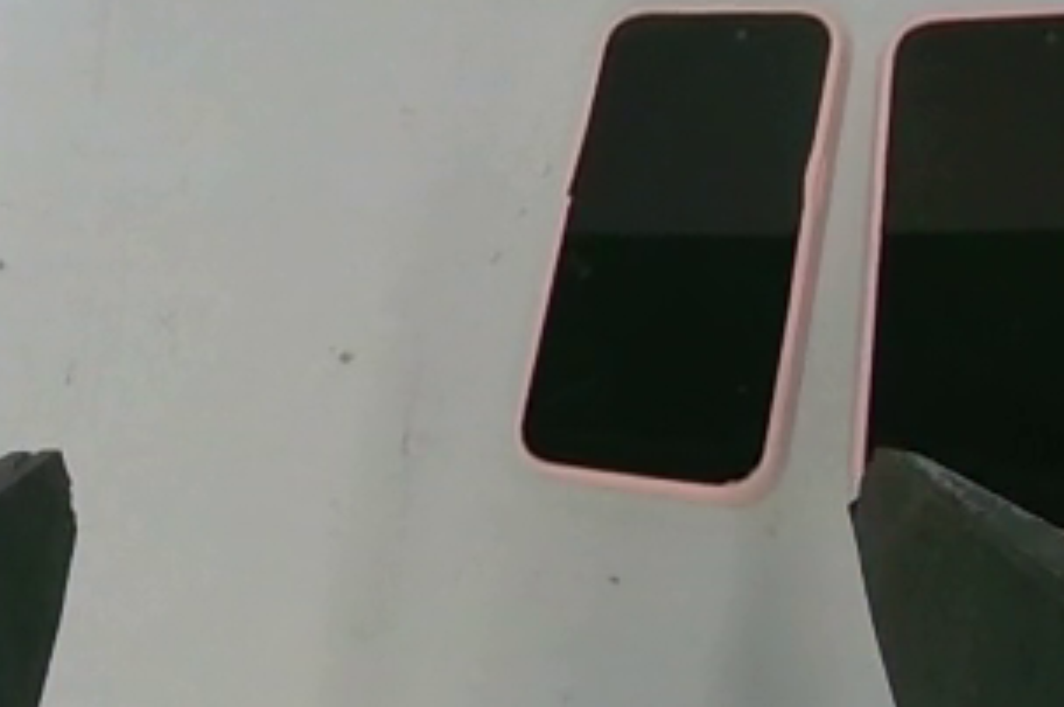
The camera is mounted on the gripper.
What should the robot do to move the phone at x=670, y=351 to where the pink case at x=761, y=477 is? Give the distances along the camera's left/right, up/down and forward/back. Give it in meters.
right by 0.021, down by 0.033, back by 0.020
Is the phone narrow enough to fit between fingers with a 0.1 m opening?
Yes.
